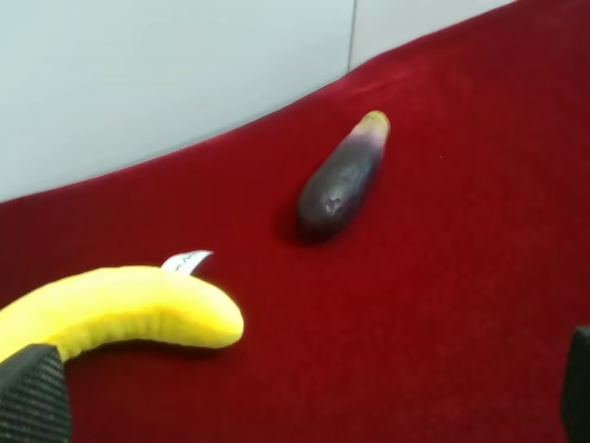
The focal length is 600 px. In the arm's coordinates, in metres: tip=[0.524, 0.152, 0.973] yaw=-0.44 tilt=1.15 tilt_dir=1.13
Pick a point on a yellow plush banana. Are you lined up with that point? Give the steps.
Yellow plush banana: at (116, 312)
Where the gripper would land, going straight down: below the image
Offset right in the image ≈ -0.112 m
Offset up in the image ≈ 0.155 m
Image right, in the arm's axes = (cos(yaw), sin(yaw)) = (cos(-0.44), sin(-0.44)) = (0.905, -0.426)
Image up, in the arm's axes = (-sin(yaw), cos(yaw)) = (0.426, 0.905)
Move = offset right × image right + offset up × image up = -0.112 × (0.905, -0.426) + 0.155 × (0.426, 0.905) = (-0.035, 0.188) m
Goal = tip + move = (0.524, 0.152) + (-0.035, 0.188) = (0.489, 0.340) m
Distance to move = √((-0.035)² + 0.188²) = 0.191 m
Lined up (within 0.02 m)? 0.191 ≥ 0.02, so no
